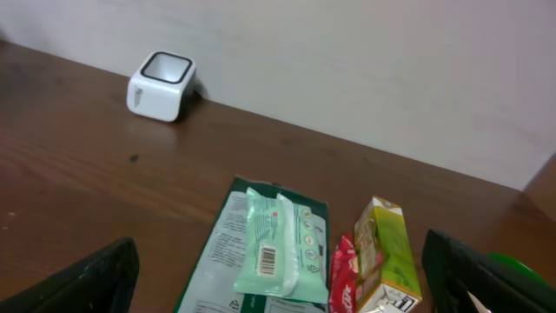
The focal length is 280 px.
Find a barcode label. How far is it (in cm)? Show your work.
Position in the image: (267, 252)
Edges: (266, 275), (268, 246)
Size in pixels = √((268 − 266)² + (275 − 246)²) = 29 px
Real size ≈ 2.6 cm
Depth = focal length × real size ÷ size in pixels = 280 × 2.6 ÷ 29 = 25.1 cm
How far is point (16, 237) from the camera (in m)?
0.25
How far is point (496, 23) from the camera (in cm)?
49.1
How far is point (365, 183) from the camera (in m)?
0.49
